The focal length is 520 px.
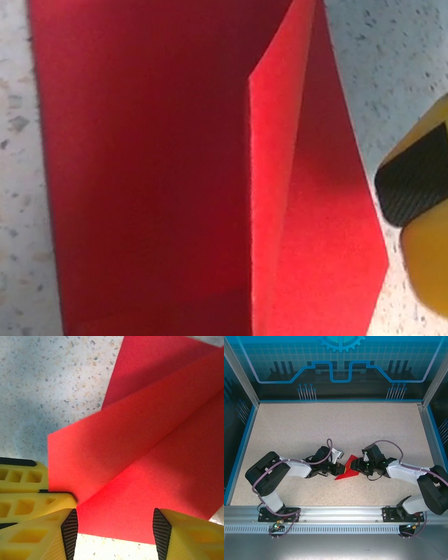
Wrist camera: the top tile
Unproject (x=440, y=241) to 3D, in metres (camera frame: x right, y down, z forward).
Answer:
(0.034, 0.012, 0.080)

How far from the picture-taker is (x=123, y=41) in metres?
0.121

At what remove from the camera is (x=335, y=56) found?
164 millimetres

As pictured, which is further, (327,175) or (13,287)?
(327,175)

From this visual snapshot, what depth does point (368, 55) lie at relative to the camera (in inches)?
6.94

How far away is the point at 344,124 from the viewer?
0.522 ft

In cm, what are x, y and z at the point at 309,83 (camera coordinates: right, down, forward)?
(2.6, -2.5, 15.5)

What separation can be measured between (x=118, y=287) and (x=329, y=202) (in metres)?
0.067

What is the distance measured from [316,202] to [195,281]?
4.5cm

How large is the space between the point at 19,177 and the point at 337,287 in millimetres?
88

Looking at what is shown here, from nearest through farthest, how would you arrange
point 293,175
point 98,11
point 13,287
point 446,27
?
point 13,287 → point 98,11 → point 293,175 → point 446,27

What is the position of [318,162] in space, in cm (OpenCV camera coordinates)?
(2.7, -0.1, 14.9)

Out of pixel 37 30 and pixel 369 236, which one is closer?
pixel 37 30

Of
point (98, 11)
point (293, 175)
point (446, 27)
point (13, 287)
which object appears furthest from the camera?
point (446, 27)

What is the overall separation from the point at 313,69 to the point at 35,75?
82mm

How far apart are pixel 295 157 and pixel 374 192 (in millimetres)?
34

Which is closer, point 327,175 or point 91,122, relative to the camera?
point 91,122

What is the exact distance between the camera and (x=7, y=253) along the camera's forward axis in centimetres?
9.8

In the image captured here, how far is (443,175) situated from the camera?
0.406 ft

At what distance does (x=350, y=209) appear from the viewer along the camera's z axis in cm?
15.2

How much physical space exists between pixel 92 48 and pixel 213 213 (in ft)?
0.150

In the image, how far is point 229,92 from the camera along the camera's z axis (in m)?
0.135

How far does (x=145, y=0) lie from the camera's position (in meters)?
0.127
